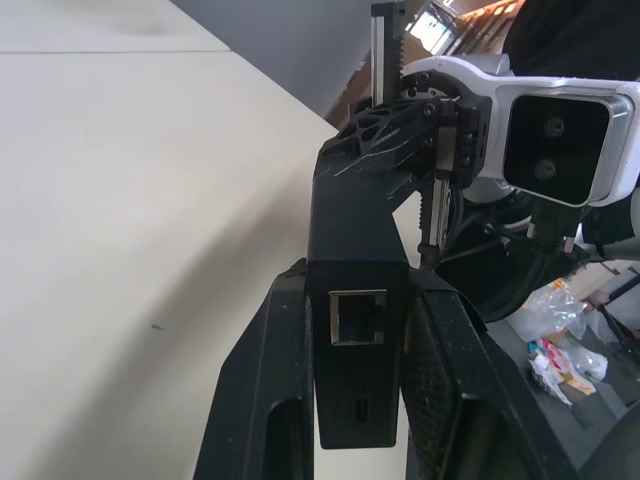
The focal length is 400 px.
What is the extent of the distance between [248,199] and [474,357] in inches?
11.47

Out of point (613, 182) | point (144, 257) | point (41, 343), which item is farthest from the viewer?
point (144, 257)

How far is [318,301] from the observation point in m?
0.077

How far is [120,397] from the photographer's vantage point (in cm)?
16.9

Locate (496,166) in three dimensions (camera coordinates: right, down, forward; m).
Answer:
(0.072, -0.031, 0.161)

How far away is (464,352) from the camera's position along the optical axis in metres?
0.062

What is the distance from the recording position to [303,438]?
0.062 m

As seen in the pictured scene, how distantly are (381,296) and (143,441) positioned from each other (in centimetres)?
14.1

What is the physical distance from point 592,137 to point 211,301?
0.201 m

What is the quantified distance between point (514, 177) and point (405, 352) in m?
0.108

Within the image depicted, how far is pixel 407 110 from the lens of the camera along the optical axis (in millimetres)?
150

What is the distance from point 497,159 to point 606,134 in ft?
0.129

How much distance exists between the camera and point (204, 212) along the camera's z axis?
0.948ft

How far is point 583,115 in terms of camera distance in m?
0.131

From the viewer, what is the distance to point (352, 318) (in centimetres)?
7.8

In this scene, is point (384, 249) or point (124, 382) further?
point (124, 382)

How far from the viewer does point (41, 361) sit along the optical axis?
0.531 feet

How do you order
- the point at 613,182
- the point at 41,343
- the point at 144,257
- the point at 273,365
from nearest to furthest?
the point at 273,365 < the point at 613,182 < the point at 41,343 < the point at 144,257

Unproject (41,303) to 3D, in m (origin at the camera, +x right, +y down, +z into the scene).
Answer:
(-0.127, 0.028, 0.177)

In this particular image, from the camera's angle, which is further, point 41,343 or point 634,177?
point 41,343

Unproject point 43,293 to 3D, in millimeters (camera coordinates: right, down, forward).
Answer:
(-129, 24, 181)

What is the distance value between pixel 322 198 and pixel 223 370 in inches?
2.00

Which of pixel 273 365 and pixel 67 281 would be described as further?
pixel 67 281
